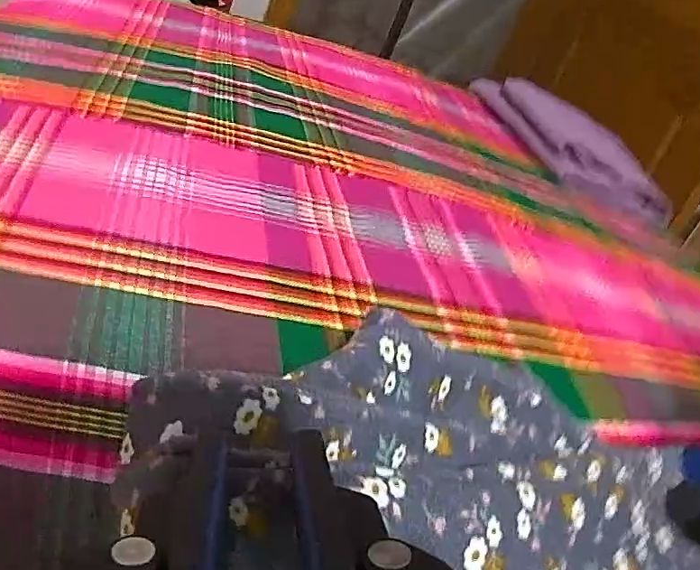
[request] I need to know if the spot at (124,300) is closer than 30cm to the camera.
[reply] yes
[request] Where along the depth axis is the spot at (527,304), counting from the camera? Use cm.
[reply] 30
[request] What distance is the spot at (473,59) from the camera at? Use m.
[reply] 1.80
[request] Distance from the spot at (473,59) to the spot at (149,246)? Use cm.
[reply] 185
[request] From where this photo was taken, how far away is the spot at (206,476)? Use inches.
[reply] 4
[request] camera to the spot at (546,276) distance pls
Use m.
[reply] 0.34
